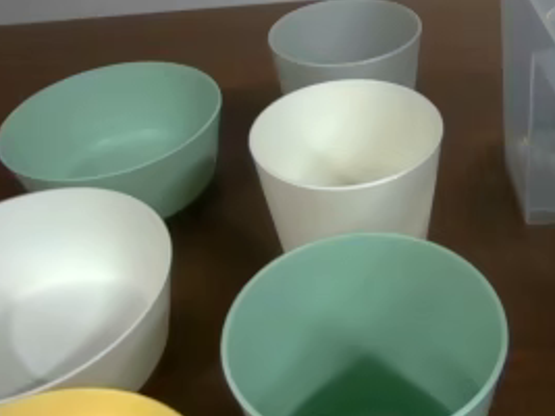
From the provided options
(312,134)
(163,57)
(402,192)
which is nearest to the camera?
(402,192)

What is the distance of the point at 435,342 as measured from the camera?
22.2 centimetres

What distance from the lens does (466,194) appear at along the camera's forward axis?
1.154 feet

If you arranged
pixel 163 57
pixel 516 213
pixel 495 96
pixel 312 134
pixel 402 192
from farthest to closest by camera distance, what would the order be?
pixel 163 57 → pixel 495 96 → pixel 516 213 → pixel 312 134 → pixel 402 192

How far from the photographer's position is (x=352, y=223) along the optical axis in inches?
9.73

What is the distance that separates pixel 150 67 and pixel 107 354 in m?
0.23

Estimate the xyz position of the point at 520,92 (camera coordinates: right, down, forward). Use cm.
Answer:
(11.1, -5.3, 29.8)

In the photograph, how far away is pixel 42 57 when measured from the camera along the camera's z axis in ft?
1.85

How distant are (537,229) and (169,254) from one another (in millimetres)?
176

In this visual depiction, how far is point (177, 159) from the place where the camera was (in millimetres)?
347

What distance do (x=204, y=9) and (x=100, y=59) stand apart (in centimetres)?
11.1

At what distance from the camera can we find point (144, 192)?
34.6 centimetres

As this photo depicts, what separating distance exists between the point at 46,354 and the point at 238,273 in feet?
0.30

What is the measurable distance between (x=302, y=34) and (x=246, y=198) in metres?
0.09

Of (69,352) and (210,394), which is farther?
(69,352)

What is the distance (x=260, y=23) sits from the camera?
56.3cm

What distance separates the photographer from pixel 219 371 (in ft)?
0.94

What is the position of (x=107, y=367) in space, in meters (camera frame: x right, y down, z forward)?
(-0.059, 0.055, 0.243)

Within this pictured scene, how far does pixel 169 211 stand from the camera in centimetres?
36.4

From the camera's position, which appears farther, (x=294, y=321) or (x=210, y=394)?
(x=210, y=394)

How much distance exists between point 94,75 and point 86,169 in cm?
5.7

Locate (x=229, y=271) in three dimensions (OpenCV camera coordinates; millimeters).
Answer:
(-23, 31, 332)

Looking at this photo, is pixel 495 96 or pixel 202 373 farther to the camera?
pixel 495 96
